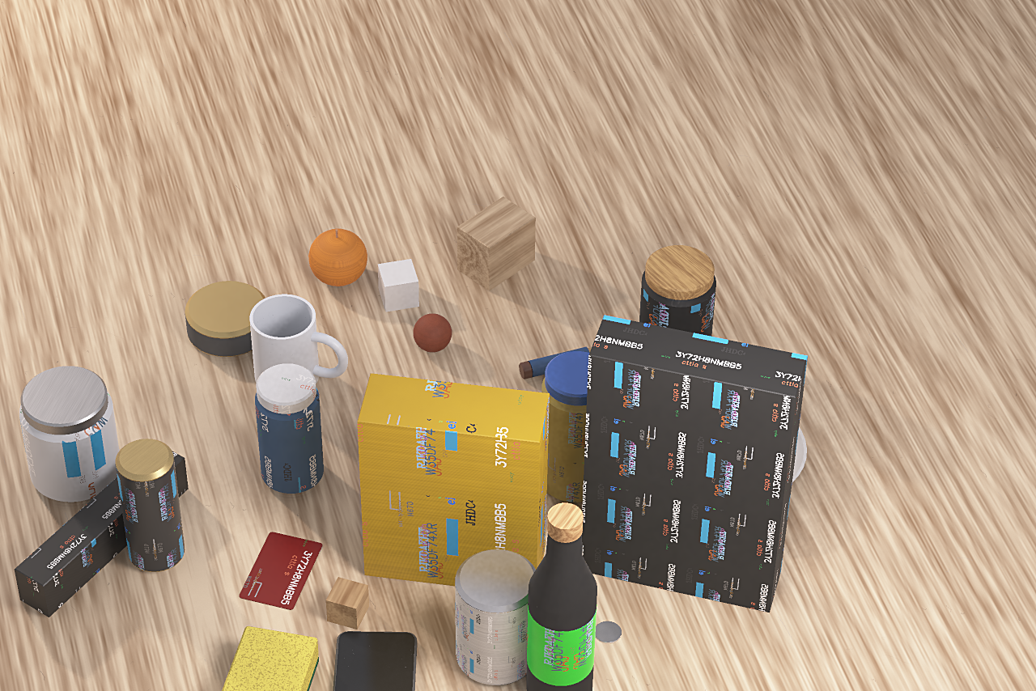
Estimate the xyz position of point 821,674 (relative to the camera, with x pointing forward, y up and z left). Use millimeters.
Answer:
(2336, -300, -277)

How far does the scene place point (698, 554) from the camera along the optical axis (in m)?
2.359

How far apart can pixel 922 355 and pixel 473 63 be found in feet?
2.197

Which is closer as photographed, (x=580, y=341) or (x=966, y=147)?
(x=580, y=341)

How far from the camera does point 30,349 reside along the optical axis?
262.9cm

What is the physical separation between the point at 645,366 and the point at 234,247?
683 mm

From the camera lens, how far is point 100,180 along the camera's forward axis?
2.820 meters

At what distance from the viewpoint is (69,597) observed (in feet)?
7.839

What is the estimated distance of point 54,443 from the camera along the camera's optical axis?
2.415 meters

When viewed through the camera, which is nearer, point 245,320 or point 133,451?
point 133,451

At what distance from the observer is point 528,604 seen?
2.233 metres

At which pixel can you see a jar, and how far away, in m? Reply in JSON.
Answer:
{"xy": [679, 290], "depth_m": 2.531}

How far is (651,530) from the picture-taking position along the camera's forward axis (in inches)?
92.69

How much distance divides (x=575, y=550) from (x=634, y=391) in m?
0.157

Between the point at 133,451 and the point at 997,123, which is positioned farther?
the point at 997,123

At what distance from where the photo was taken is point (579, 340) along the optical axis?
8.685ft

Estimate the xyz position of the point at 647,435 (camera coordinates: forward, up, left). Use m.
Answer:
(2.271, -0.080, -0.114)

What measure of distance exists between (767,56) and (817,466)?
65.5 cm
